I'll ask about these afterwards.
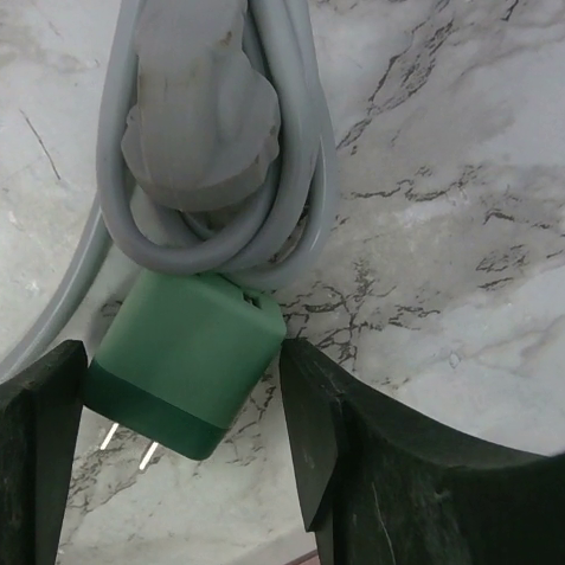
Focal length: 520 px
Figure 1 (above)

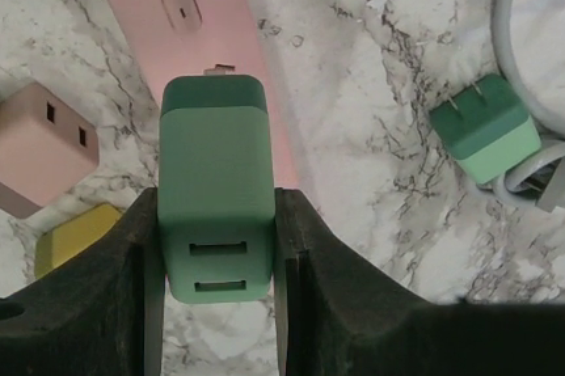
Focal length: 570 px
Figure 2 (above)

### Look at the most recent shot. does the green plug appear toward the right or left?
right

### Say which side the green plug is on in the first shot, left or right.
left

